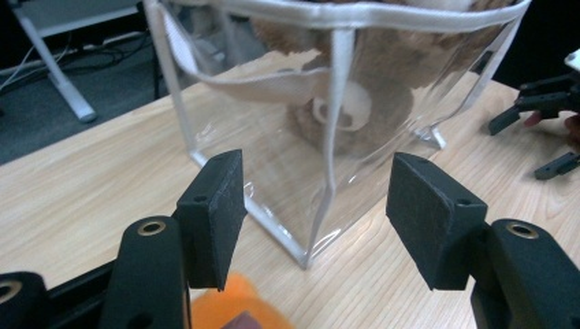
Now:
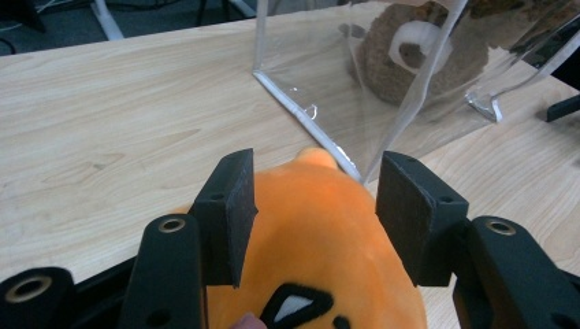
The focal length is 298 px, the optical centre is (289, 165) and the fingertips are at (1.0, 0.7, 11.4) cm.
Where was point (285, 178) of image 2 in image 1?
out of view
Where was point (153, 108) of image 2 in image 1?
[86, 223]
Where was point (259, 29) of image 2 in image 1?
[178, 106]
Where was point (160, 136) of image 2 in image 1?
[95, 255]
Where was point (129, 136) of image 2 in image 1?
[62, 263]
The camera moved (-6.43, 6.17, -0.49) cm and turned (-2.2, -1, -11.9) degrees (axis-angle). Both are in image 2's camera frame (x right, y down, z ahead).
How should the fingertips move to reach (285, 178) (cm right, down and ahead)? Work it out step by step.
Same point in image 1: out of view, so can't triangulate
Depth: about 15.3 cm
Right of the camera = (x - centre x) * depth / focal length = (285 - 289) * 15.3 / 298 = -0.2 cm
Down from the camera = (y - centre y) * depth / focal length = (178 - 165) * 15.3 / 298 = 0.7 cm
From the fingertips = (right, down, depth) - fingertips = (-0.2, 0.7, 15.3) - (1.0, 0.7, 11.4) = (-1.2, 0.0, 3.9) cm
Is that point where the fingertips would close? no
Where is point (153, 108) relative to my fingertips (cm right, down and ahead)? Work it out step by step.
Same point in image 1: (86, 223)
Lens distortion: small
Corrected for the turn = (86, 223) rotated by (2.2, 1, 11.9) degrees = (88, 169)
Disparity in x = 88 - 153 = -65 px
Pixels from centre = 88 - 289 = -201 px
Depth = (focal length * move right - pixels from centre * move ahead) / disparity = (298 * (-6.43) - (-201) * (-0.49)) / (-65) = (-1916.14 - 98.49) / (-65) = -2014.63 / (-65) = 31.0 cm
Right of the camera = (x - centre x) * depth / focal length = (153 - 289) * 31.0 / 298 = -14.1 cm
Down from the camera = (y - centre y) * depth / focal length = (108 - 165) * 31.0 / 298 = -5.9 cm
From the fingertips = (right, down, depth) - fingertips = (-14.1, -5.9, 31.0) - (1.0, 0.7, 11.4) = (-15.1, -6.6, 19.6) cm
Is that point where the fingertips would close? no
